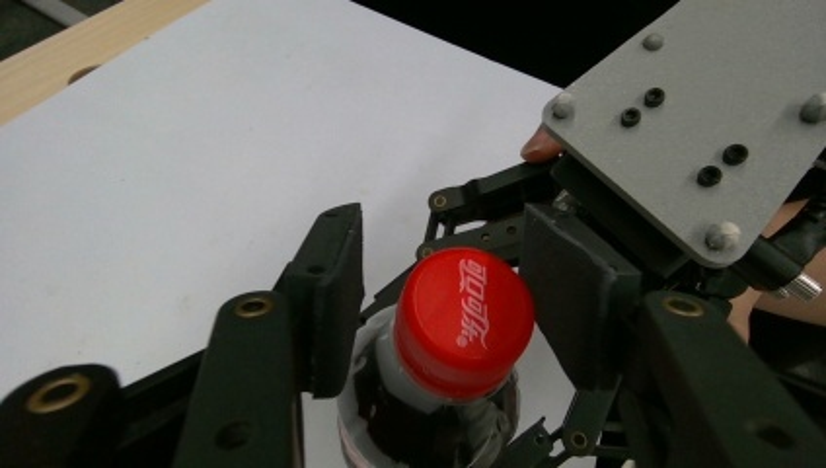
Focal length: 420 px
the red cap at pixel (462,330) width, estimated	2.8 cm
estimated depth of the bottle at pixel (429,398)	9.6 cm
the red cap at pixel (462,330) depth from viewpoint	8.7 cm
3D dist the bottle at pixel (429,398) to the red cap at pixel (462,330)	2.1 cm
